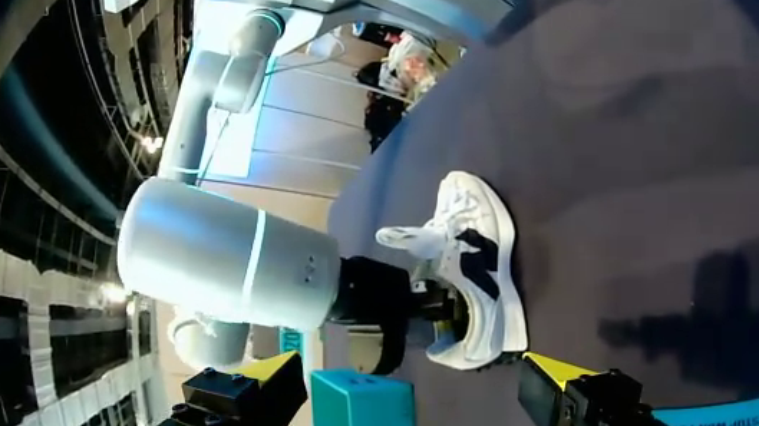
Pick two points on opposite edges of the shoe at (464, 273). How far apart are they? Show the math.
Real size ≈ 20.3 cm
Opposite edges: (436, 210), (500, 355)
Size in the image = √((500 - 436)² + (355 - 210)²) = 158 px
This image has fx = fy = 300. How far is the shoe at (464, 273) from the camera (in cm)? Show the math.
Depth = focal length × real size / size in the image = 300 × 20.3 / 158 = 38.5 cm
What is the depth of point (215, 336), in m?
0.282
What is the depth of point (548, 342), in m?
0.332
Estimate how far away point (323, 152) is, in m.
2.531
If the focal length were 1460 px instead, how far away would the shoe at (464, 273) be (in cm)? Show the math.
Depth = focal length × real size / size in the image = 1460 × 20.3 / 158 = 187.6 cm
